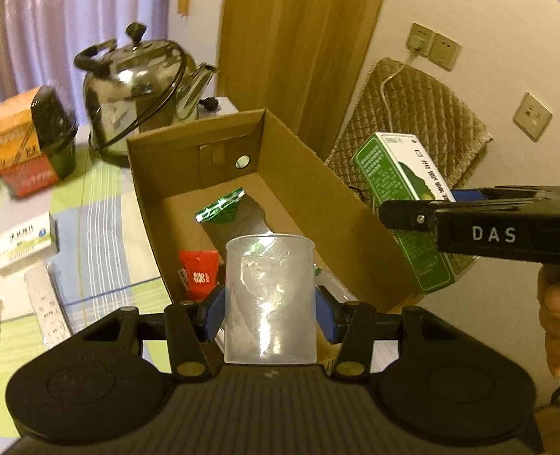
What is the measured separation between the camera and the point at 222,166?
0.423 metres

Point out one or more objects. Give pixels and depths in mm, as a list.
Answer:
- upright translucent plastic measuring cup (270,298): 134 mm
- open brown cardboard box (276,167): 417 mm
- shiny steel kettle (142,101): 368 mm
- red packet (198,273): 291 mm
- green foil sachet (222,208): 383 mm
- white remote control (48,309): 243 mm

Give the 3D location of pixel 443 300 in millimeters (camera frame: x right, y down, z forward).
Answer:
(559, 249, 788)

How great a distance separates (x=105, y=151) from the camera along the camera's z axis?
40.4 centimetres

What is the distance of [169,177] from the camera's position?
38.1cm

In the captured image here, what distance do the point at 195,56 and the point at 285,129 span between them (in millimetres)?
597

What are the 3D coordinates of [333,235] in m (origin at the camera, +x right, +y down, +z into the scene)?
(0.069, 0.010, 0.350)

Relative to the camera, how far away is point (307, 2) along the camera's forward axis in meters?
0.525

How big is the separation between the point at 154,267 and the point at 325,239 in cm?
23.6

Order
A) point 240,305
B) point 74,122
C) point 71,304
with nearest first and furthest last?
1. point 240,305
2. point 71,304
3. point 74,122

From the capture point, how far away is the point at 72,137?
351 millimetres

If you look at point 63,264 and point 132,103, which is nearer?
point 63,264

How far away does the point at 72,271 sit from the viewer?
299mm

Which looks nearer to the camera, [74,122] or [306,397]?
[306,397]

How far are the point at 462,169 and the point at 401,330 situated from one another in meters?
0.632

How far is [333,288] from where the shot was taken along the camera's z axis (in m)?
0.300

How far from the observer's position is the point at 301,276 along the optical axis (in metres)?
0.143

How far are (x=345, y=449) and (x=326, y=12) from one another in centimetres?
83.3
